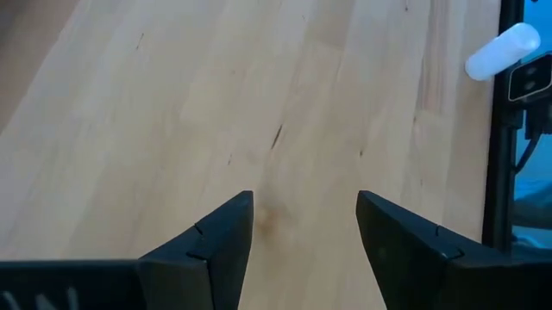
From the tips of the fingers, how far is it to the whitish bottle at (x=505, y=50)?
31.1 centimetres

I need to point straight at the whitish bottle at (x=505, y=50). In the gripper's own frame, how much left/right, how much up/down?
22.3 centimetres to the right, then 6.2 centimetres up

